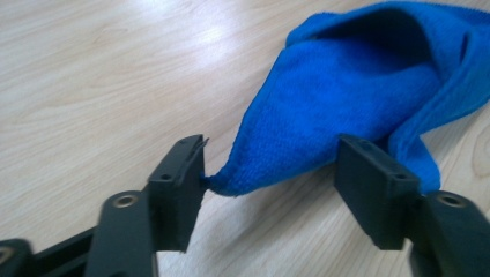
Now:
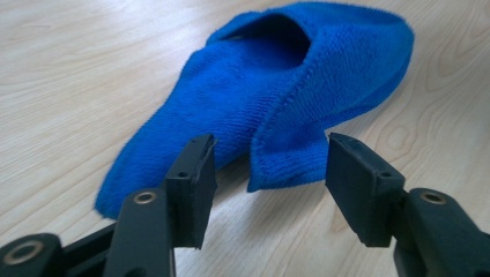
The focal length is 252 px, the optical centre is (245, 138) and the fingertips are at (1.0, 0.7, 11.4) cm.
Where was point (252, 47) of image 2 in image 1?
[340, 51]
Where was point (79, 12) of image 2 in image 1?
[151, 15]
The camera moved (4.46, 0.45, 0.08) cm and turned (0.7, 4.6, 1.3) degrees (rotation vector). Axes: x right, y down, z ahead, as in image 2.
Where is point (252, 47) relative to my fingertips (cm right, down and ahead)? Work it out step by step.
In image 1: (340, 51)
Lens distortion: small
With the camera's turn undone = (340, 51) rotated by (-0.7, -4.6, -1.3) degrees = (315, 55)
Disparity in x = 315 - 252 = 63 px
Pixels from centre = 315 - 245 = 70 px
Depth = (focal length × move right - pixels from centre × move ahead) / disparity = (252 × 4.46 - 70 × 0.08) / 63 = (1123.92 - 5.6) / 63 = 1118.32 / 63 = 17.8 cm
Right of the camera = (x - centre x) × depth / focal length = (252 - 245) × 17.8 / 252 = 0.5 cm
Down from the camera = (y - centre y) × depth / focal length = (47 - 138) × 17.8 / 252 = -6.4 cm
From the fingertips = (right, down, depth) - fingertips = (0.5, -6.4, 17.8) - (1.0, 0.7, 11.4) = (-0.5, -7.1, 6.4) cm
Between the fingers? no
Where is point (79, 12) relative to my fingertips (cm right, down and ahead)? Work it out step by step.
In image 1: (151, 15)
Lens distortion: small
With the camera's turn undone = (151, 15) rotated by (-0.7, -4.6, -1.3) degrees = (125, 17)
Disparity in x = 125 - 79 = 46 px
Pixels from centre = 125 - 245 = -120 px
Depth = (focal length × move right - pixels from centre × move ahead) / disparity = (252 × 4.46 - (-120) × 0.08) / 46 = (1123.92 - (-9.6)) / 46 = 1133.52 / 46 = 24.6 cm
Right of the camera ≈ -16.5 cm
Down from the camera ≈ -12.5 cm
From the fingertips = (right, down, depth) - fingertips = (-16.5, -12.5, 24.6) - (1.0, 0.7, 11.4) = (-17.5, -13.2, 13.2) cm
Between the fingers? no
